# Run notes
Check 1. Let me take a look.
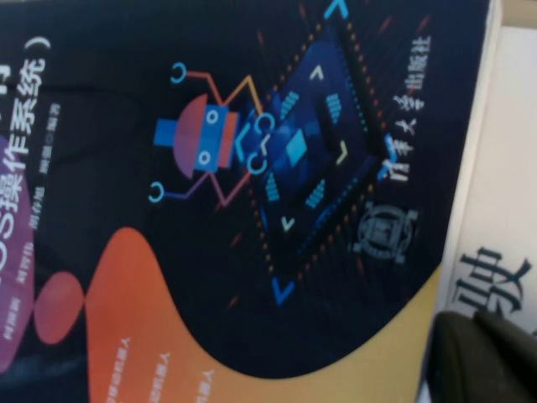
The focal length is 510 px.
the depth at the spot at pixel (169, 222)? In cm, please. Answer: 18.2 centimeters
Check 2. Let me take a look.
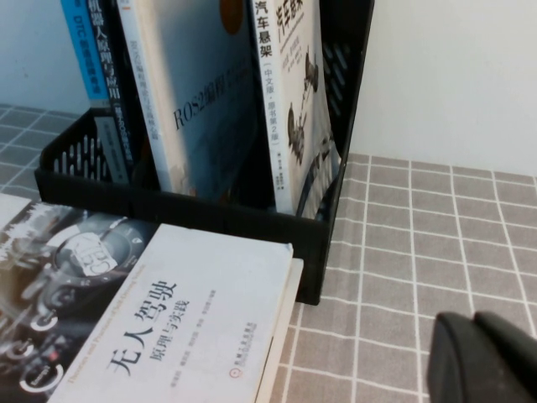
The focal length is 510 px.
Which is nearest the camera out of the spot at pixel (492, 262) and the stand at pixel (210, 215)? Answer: The stand at pixel (210, 215)
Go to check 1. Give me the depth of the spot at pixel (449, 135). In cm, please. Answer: 14.1 centimeters
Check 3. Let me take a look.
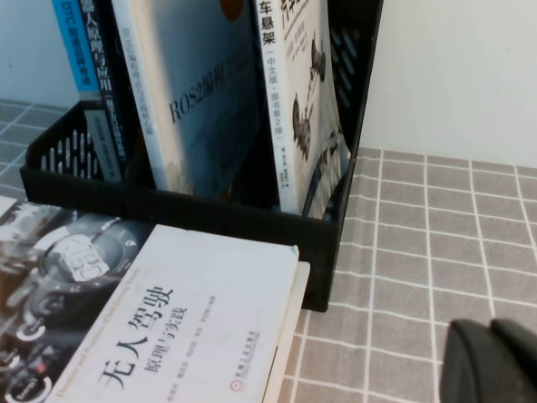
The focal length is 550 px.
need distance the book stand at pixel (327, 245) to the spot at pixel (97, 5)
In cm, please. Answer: 24.1 centimeters
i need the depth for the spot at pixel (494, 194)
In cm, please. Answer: 59.0 centimeters
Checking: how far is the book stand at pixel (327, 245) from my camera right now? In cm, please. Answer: 40.0 centimeters
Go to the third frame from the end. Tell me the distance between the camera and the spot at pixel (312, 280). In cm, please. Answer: 15.5 centimeters
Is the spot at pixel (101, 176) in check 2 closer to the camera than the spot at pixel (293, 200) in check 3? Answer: No
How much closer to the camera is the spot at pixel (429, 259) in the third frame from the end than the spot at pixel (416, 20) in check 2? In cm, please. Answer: 40.7 centimeters
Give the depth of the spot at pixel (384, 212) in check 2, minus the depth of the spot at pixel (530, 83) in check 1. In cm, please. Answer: 42.1 centimeters
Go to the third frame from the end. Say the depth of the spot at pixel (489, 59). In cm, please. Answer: 14.0 centimeters
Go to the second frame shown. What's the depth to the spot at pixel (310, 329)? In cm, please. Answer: 42.4 centimeters
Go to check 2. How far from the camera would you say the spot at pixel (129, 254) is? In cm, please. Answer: 36.4 centimeters
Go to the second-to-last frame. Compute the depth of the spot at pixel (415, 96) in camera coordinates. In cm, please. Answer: 59.9 centimeters
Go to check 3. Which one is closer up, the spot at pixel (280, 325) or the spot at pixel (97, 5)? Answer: The spot at pixel (280, 325)
